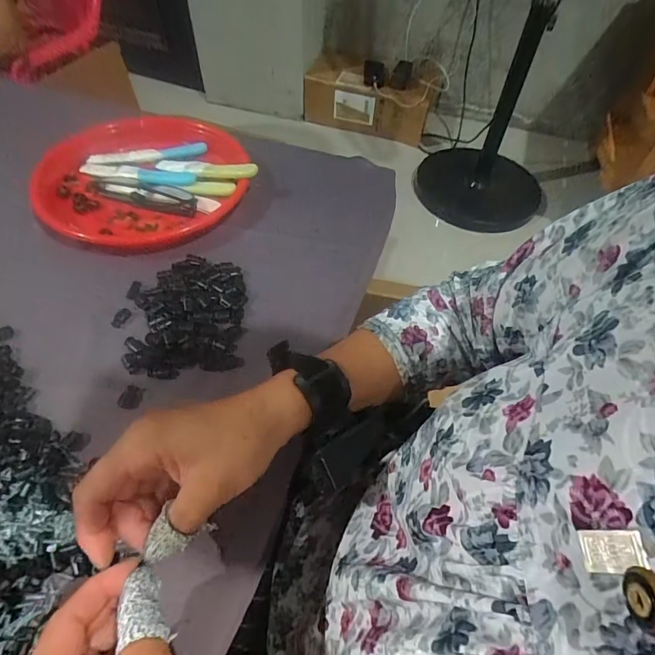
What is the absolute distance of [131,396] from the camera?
0.36 metres

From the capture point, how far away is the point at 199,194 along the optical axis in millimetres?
534

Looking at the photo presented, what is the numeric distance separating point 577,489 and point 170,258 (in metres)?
0.43

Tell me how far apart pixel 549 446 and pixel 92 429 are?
1.124 ft

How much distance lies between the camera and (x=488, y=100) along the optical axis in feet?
6.43

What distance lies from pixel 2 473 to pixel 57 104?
80.0 cm

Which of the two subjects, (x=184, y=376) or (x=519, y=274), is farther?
(x=184, y=376)

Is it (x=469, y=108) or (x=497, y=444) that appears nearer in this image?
(x=497, y=444)

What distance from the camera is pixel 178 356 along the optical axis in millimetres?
387

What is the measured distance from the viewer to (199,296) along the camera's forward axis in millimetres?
427

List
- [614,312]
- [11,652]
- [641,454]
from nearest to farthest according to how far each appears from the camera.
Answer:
1. [641,454]
2. [614,312]
3. [11,652]

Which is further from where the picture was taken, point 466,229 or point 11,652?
point 466,229

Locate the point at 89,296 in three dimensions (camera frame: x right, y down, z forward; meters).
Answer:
(-0.252, -0.032, 0.433)

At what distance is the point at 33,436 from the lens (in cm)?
33.5

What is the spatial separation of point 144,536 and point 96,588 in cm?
3.5

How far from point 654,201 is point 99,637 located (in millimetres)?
381

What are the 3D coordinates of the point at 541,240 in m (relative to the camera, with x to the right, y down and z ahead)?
(0.152, -0.062, 0.290)

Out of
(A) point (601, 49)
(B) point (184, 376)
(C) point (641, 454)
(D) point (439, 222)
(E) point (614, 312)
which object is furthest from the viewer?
(A) point (601, 49)

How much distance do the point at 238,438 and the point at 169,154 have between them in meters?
0.47

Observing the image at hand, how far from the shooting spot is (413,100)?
1820 millimetres

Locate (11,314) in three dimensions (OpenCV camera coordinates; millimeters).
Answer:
(-317, -13, 410)

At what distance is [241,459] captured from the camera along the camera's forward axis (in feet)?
0.81

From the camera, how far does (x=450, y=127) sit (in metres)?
2.06
